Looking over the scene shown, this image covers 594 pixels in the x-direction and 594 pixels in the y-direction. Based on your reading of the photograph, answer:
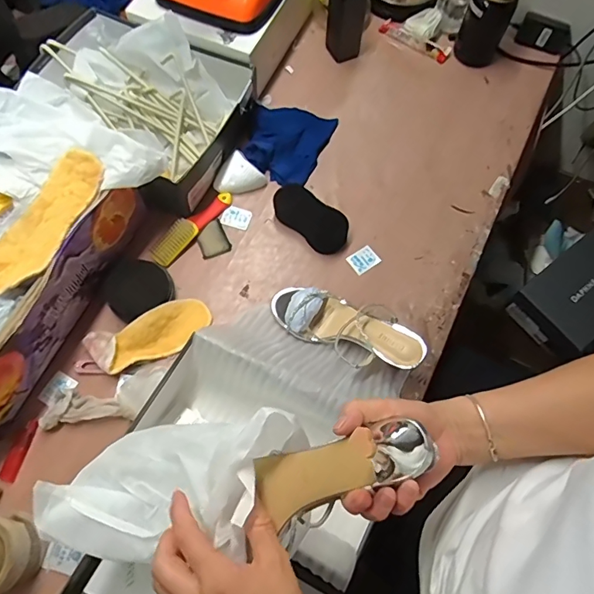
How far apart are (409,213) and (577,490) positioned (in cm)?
54.8

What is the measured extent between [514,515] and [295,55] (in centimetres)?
83.1

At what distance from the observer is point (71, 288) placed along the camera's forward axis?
616mm

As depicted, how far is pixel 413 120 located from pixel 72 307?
0.644m

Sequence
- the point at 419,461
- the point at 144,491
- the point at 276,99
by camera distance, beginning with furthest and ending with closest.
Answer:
1. the point at 276,99
2. the point at 144,491
3. the point at 419,461

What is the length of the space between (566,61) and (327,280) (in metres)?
0.665

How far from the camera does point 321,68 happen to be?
860 millimetres

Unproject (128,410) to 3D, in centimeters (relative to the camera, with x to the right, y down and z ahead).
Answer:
(-22.0, 14.9, 60.0)

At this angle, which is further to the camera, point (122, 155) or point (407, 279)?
point (407, 279)

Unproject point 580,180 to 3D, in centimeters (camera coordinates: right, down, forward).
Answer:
(68.6, -28.2, 112.0)

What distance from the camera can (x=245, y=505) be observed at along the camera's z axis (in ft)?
1.138

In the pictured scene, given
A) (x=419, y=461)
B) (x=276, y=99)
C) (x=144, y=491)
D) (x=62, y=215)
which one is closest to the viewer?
(x=419, y=461)

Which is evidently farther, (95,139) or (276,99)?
(276,99)

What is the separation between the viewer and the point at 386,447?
0.355 meters

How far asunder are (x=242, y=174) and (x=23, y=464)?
20.22 inches

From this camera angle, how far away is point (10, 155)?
1.900 ft

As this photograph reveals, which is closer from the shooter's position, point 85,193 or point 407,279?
point 85,193

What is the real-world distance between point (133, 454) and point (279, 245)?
39.8 centimetres

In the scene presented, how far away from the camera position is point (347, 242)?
740 mm

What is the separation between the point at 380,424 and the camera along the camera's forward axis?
0.392m

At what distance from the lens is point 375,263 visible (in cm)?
72.8

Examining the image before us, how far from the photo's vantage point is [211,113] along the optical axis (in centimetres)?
79.0

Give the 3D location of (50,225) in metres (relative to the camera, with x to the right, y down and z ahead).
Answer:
(-0.301, -0.087, 0.569)
